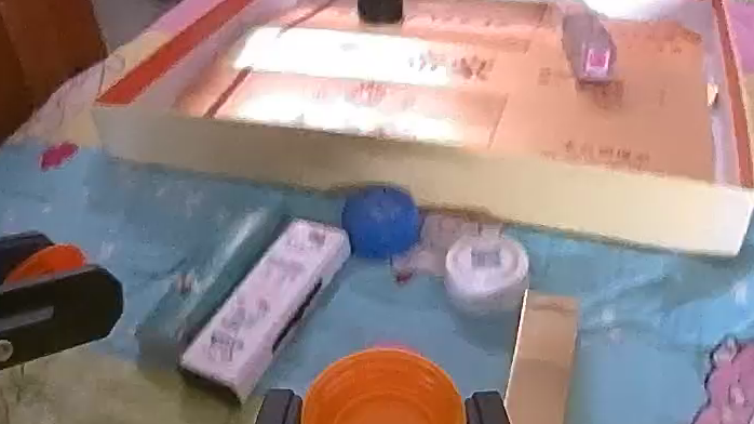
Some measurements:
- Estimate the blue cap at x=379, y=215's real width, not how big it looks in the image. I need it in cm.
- 2.8 cm
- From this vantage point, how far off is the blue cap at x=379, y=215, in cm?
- 25.0 cm
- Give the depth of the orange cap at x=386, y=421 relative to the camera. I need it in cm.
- 11.7 cm
